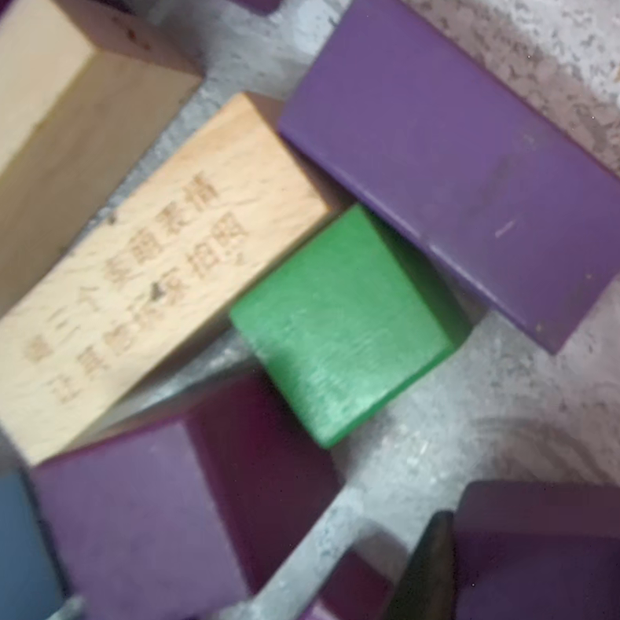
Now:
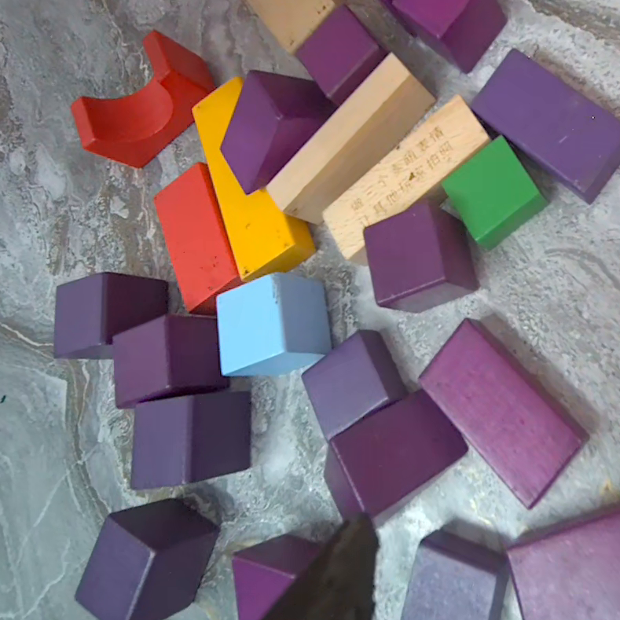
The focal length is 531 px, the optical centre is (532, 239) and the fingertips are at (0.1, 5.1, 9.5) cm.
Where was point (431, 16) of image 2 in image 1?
out of view
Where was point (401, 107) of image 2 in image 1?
[97, 122]
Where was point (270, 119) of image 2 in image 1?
out of view
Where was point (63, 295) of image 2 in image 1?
out of view
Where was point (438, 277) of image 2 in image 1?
[226, 579]
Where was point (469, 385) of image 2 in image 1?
out of view
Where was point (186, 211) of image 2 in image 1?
out of view
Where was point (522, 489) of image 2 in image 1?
out of view
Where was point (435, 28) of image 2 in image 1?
out of view
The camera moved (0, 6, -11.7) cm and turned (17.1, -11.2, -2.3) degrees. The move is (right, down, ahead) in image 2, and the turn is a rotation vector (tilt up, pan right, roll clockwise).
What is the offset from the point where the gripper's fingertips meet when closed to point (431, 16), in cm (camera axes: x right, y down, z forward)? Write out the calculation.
In image 1: out of view, so can't triangulate
Estimated depth ≈ 21.1 cm
Right of the camera ≈ -4.0 cm
Down from the camera ≈ -8.3 cm
Offset = (right, down, depth) - fingertips = (-4.0, -8.3, 21.1) - (0.1, 5.1, 9.5) = (-4.1, -13.4, 11.6) cm
Is that point where the fingertips would close? no
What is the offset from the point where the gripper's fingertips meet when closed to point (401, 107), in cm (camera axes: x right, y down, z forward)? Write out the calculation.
In image 1: (97, 122)
Lens distortion: small
Corrected for the turn = (97, 122) rotated by (-17.1, 11.2, 2.3) degrees = (257, 274)
Parallax in y = 274 - 107 = 167 px
Pixels from centre = 274 - 239 = 35 px
Depth = (focal length * move down - pixels from centre * move ahead) / parallax = (531 * 6 - 35 * (-11.7)) / 167 = (3186 - (-409.5)) / 167 = 3595.5 / 167 = 21.5 cm
Right of the camera ≈ -5.3 cm
Down from the camera ≈ -5.0 cm
Offset = (right, down, depth) - fingertips = (-5.3, -5.0, 21.5) - (0.1, 5.1, 9.5) = (-5.4, -10.1, 12.0) cm
Is that point where the fingertips would close? no
